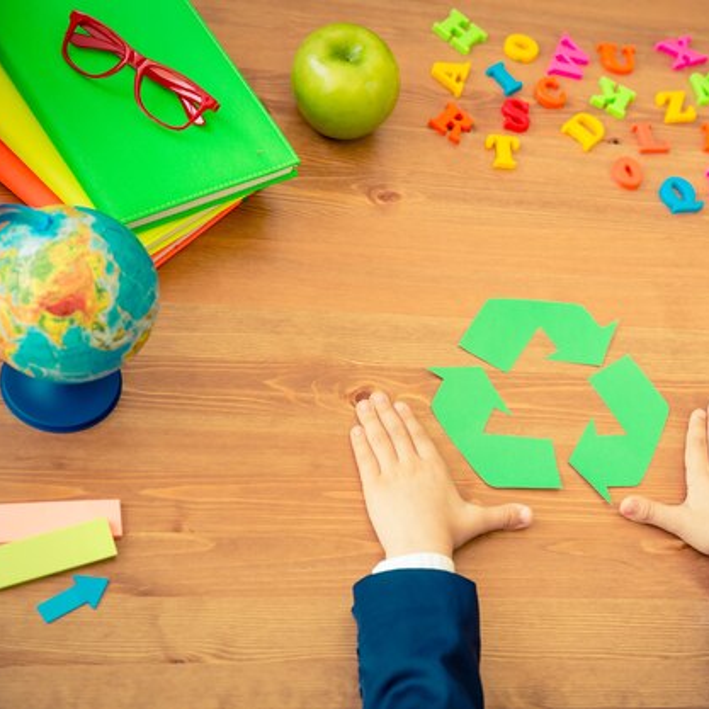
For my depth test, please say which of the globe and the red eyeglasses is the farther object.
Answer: the red eyeglasses
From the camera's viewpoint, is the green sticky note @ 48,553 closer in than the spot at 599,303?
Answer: yes
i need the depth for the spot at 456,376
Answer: ~1031 millimeters
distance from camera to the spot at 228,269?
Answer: ~1034 millimeters
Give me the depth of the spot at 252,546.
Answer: ~943 millimeters
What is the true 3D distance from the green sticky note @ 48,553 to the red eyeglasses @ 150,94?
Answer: ~359 millimeters
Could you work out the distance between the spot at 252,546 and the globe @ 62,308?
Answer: ~219 millimeters
